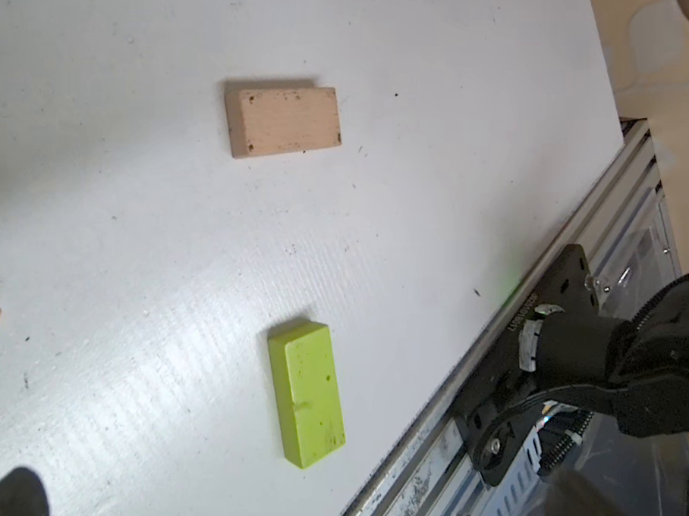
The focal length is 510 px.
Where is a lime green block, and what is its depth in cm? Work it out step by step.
Location: (301, 353)
Endpoints: (297, 326), (317, 460)
Size in the image = √((317 − 297)² + (460 − 326)²) = 135 px
True size ≈ 6.3 cm
Depth = focal length × true size ÷ size in the image = 510 × 6.3 ÷ 135 = 23.8 cm
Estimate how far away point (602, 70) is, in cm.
48.1
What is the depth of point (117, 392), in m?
0.205
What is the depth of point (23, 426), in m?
0.185
